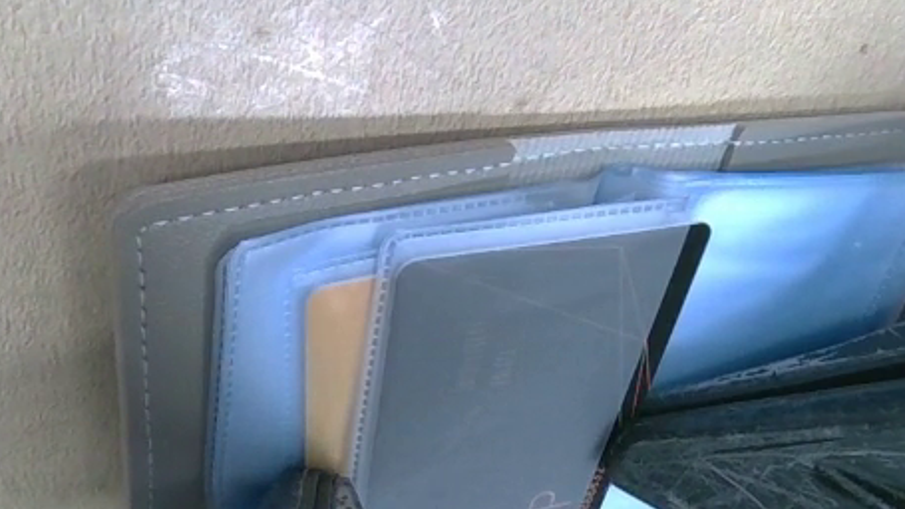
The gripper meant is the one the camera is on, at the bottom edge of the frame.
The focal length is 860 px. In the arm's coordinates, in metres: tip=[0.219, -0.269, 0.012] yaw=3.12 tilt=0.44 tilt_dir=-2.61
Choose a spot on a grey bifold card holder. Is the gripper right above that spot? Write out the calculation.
Grey bifold card holder: pixel (181, 221)
Where the gripper would land: (302, 464)
Error right in the image ≈ -0.016 m
Error up in the image ≈ 0.055 m
Image right, in the arm's axes = (cos(yaw), sin(yaw)) = (cos(3.12), sin(3.12)) = (-1.000, 0.022)
Image up, in the arm's axes = (-sin(yaw), cos(yaw)) = (-0.022, -1.000)
Move = error right × image right + error up × image up = -0.016 × (-1.000, 0.022) + 0.055 × (-0.022, -1.000) = (0.015, -0.055) m
Target = tip + move = (0.219, -0.269) + (0.015, -0.055) = (0.234, -0.324) m
Distance to move = √(0.015² + (-0.055)²) = 0.057 m
Lined up (within 0.02 m)? 0.057 ≥ 0.02, so no
